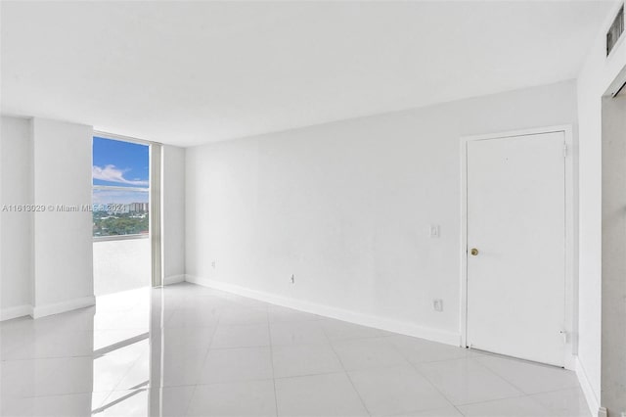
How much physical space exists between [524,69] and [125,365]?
4.30m

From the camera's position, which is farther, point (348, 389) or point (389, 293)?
point (389, 293)

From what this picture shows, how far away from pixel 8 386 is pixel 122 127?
10.8ft

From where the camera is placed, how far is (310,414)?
215 centimetres

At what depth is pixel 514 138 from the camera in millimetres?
2955

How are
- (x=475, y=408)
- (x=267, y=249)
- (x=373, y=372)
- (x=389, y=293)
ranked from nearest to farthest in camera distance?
(x=475, y=408) < (x=373, y=372) < (x=389, y=293) < (x=267, y=249)

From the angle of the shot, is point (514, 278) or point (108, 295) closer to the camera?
point (514, 278)

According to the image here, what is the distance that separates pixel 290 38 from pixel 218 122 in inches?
94.6

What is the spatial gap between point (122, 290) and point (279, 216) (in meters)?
3.08

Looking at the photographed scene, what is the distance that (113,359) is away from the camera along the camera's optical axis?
2.93 m

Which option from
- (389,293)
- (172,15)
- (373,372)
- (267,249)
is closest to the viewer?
(172,15)

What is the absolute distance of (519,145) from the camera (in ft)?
9.61

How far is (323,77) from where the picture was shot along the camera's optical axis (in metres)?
2.72

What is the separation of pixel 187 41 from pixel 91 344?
3173 mm

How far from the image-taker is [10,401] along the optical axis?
2.28 metres

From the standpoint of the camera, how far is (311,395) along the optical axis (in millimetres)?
2375

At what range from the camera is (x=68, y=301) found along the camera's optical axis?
4281 mm

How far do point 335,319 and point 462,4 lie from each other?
3506 mm

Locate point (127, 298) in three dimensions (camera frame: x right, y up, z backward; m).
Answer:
(-2.93, -1.42, -4.92)

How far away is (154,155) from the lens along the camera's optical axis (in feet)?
18.3

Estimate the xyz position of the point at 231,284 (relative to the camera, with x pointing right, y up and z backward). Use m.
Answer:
(-1.40, -1.30, -5.32)

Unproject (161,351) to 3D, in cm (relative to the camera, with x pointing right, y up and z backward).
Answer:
(-151, -143, -310)

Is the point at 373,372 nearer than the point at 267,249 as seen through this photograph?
Yes
